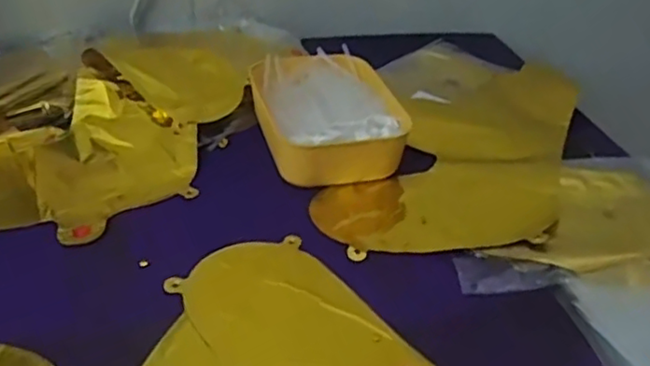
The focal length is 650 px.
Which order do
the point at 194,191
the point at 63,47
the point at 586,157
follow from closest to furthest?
1. the point at 194,191
2. the point at 586,157
3. the point at 63,47

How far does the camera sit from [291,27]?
1.141 metres

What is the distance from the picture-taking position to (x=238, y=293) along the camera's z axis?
0.510m

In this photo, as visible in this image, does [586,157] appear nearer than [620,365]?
No

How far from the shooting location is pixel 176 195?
615 mm

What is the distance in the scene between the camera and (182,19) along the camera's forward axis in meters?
0.865

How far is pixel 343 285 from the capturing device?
528 mm

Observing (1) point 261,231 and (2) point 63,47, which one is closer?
(1) point 261,231

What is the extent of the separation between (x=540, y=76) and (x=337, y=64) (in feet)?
0.803

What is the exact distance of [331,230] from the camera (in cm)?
58.1

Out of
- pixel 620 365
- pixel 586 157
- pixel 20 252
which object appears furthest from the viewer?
pixel 586 157

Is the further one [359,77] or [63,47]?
[63,47]

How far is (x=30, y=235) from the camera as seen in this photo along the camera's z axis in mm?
554

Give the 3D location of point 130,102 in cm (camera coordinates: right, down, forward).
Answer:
(-20.8, -8.6, 69.3)

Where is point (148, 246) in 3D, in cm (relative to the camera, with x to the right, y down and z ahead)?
(-15.0, 5.4, 55.3)

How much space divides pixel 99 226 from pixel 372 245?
0.790 ft

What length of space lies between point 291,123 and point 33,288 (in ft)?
0.923

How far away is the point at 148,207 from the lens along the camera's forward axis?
60.0 centimetres

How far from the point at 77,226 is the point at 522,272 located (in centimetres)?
38.2

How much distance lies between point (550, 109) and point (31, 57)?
0.625m

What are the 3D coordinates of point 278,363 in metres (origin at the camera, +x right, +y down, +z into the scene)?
(-0.033, 0.129, 0.461)

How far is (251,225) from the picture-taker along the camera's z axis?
58.0 cm

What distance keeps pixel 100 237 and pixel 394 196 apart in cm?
27.4
